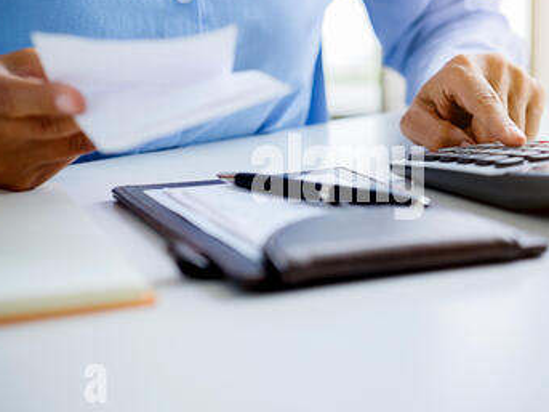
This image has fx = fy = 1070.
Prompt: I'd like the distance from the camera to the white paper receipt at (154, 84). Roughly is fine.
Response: 61 cm.

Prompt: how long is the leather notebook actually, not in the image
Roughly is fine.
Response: 23 cm.

